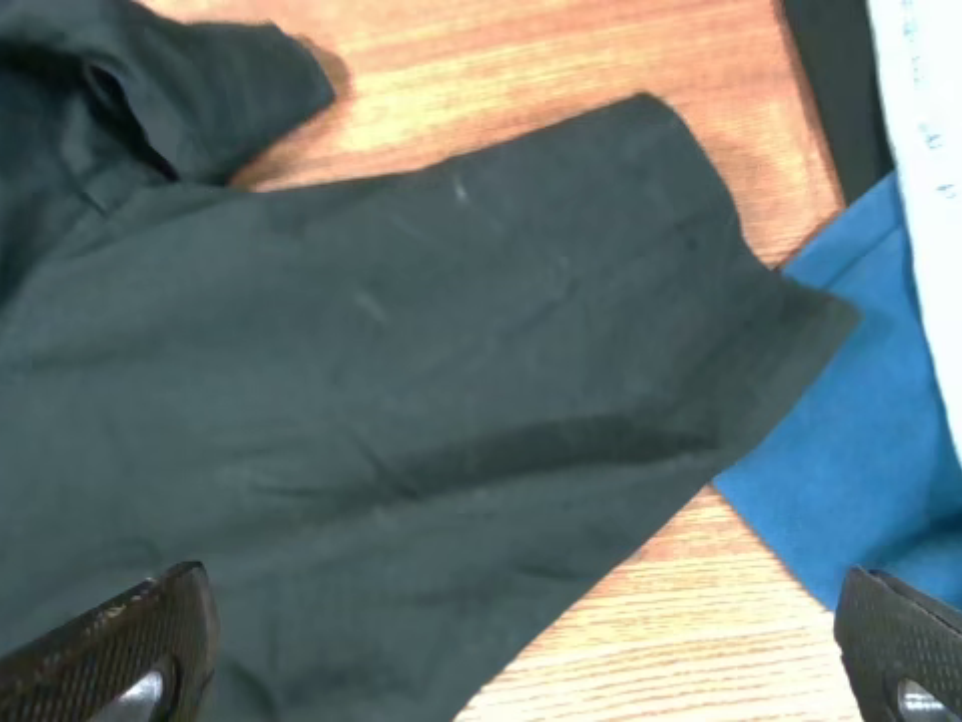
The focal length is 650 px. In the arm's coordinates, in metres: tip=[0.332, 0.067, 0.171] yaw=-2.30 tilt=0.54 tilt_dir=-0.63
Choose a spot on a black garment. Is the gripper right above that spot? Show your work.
Black garment: at (840, 47)
Spot straight below the gripper: (566, 489)
Error right in the picture ≈ 0.120 m
Error up in the picture ≈ 0.190 m
Picture right, in the arm's axes = (cos(yaw), sin(yaw)) = (cos(-2.30), sin(-2.30)) = (-0.666, -0.746)
Picture up, in the arm's axes = (-sin(yaw), cos(yaw)) = (0.746, -0.666)
Move = error right × picture right + error up × picture up = 0.120 × (-0.666, -0.746) + 0.190 × (0.746, -0.666) = (0.062, -0.216) m
New position = tip + move = (0.332, 0.067) + (0.062, -0.216) = (0.394, -0.149) m
Distance to move = √(0.062² + (-0.216)²) = 0.225 m
Lined up (within 0.02 m)? 0.225 ≥ 0.02, so no
